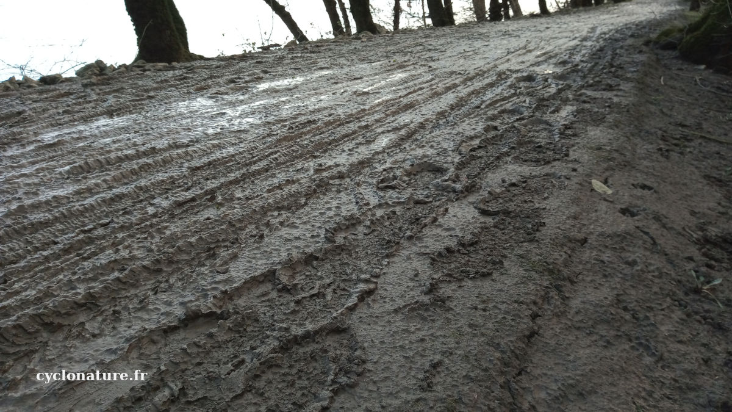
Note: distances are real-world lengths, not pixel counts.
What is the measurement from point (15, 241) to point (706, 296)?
284cm

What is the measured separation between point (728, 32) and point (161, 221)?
545cm

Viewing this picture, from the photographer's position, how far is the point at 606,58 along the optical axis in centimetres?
449

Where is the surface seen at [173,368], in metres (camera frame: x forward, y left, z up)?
(1.34, 0.60, -0.50)

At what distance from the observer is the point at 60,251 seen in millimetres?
1867

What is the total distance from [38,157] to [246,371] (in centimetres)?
230

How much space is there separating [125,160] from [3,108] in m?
1.77

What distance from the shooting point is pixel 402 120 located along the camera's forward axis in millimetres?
3232

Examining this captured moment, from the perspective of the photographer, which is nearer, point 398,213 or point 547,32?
point 398,213

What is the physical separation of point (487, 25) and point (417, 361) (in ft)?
29.0

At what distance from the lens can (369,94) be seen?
3914 millimetres

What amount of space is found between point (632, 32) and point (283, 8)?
31.8 feet

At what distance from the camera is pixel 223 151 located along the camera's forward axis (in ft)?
9.25

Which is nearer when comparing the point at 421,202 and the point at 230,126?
the point at 421,202

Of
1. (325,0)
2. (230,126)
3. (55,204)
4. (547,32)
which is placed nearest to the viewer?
(55,204)

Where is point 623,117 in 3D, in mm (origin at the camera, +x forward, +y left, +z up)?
(2986, -1777, 610)

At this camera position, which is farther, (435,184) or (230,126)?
(230,126)

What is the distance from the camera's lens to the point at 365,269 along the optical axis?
1758 mm

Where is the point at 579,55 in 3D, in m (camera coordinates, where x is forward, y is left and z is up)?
(4.76, -2.35, 1.66)

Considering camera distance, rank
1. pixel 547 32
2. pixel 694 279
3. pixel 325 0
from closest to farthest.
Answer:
pixel 694 279
pixel 547 32
pixel 325 0

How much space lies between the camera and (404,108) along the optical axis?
347cm

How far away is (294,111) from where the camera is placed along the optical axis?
3520 millimetres

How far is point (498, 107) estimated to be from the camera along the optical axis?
11.0ft
